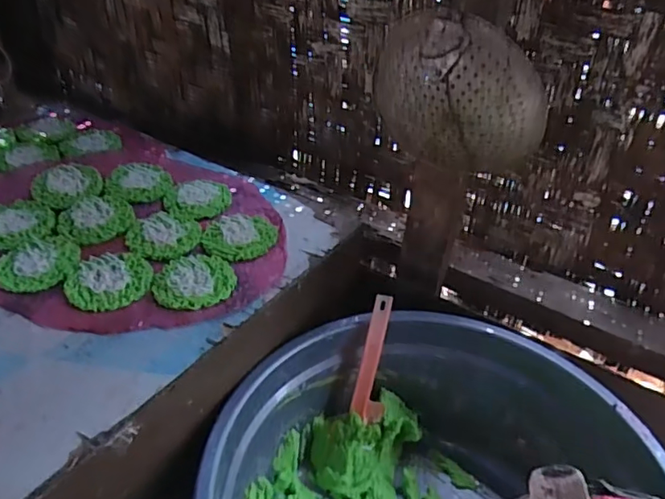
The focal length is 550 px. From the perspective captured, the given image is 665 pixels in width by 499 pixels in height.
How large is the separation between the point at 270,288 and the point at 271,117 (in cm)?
44.4

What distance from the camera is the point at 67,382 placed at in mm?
446

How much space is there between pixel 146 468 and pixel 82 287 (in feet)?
0.589

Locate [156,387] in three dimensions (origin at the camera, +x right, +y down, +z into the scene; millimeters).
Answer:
(-142, 111, 444)

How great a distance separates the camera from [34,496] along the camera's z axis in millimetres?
367

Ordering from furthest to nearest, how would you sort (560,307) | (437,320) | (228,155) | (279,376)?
(228,155)
(560,307)
(437,320)
(279,376)

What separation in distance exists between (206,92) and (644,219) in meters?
0.709

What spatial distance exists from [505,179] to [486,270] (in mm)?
127

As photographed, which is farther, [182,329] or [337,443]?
[337,443]

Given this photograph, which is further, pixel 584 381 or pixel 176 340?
pixel 584 381

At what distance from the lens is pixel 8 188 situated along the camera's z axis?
2.091ft

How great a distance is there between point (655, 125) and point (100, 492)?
666mm

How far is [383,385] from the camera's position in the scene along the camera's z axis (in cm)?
65.8

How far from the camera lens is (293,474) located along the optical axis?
62.6 centimetres

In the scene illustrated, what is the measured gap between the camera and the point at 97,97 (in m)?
1.171

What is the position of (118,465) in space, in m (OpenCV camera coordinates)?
(-0.165, 0.167, 0.425)

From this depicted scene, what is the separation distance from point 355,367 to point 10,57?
942 millimetres

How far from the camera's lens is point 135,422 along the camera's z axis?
1.388ft

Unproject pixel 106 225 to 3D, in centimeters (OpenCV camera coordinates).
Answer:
(-24.9, -2.6, 60.7)

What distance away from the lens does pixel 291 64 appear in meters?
0.837

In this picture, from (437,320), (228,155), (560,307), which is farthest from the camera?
(228,155)

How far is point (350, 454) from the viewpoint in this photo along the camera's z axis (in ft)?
2.039

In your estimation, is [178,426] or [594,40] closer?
[178,426]
